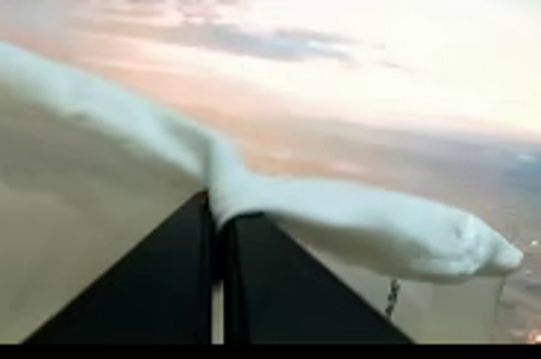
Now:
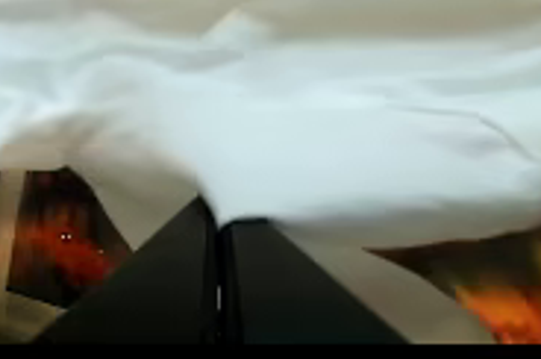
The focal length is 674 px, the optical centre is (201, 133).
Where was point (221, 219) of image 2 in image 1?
moved
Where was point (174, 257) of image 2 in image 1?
on the gripper
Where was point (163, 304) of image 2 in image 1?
on the gripper
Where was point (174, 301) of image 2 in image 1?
on the gripper
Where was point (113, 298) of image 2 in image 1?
on the gripper
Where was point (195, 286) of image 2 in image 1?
on the gripper
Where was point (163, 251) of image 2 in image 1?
on the gripper
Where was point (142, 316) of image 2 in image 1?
on the gripper
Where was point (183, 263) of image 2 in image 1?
on the gripper
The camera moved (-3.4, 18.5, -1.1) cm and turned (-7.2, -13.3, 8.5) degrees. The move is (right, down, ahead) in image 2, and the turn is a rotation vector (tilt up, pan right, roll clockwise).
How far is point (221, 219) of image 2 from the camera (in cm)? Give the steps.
Same point in image 1: it moved, so can't triangulate
Estimated depth ≈ 14.7 cm
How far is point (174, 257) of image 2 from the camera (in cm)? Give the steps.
Same point in image 1: it moves with the camera, so can't triangulate
Estimated depth ≈ 12.6 cm
